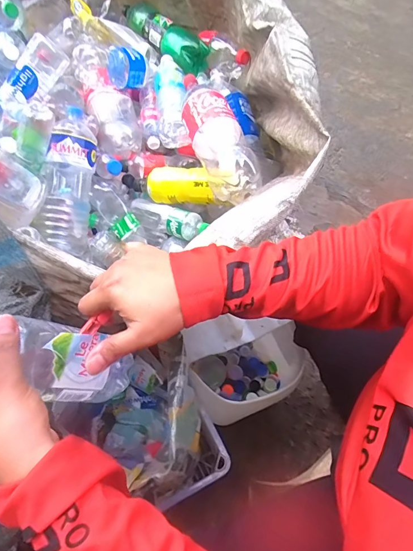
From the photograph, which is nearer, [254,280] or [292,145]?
[254,280]

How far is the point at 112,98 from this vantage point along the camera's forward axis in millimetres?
816

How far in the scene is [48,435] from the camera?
0.813 feet

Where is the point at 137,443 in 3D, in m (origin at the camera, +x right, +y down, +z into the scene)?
(-0.133, 0.323, 0.680)

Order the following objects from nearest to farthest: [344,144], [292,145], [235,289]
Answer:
[235,289] < [292,145] < [344,144]

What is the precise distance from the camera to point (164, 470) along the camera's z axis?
20.60 inches

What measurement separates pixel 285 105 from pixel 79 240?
51.9 cm

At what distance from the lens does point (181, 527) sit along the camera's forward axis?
81.4 cm

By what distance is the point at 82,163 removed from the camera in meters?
0.707

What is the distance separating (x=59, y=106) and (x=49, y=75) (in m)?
0.078

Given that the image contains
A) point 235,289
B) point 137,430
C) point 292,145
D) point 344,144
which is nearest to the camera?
point 235,289

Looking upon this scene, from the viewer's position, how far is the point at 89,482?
24.1 centimetres

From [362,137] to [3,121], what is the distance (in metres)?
1.376

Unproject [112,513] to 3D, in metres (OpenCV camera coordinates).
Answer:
(-0.062, 0.157, 0.235)

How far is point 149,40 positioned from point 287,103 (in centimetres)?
40.7

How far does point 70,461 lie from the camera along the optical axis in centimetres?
24.4

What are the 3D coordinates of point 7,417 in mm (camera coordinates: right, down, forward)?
(-134, 95, 239)

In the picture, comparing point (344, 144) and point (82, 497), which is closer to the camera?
point (82, 497)

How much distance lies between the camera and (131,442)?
68.1 centimetres

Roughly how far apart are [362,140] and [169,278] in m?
1.503

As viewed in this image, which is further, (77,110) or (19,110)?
(77,110)

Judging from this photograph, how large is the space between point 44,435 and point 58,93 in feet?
2.484

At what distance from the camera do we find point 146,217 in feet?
2.530
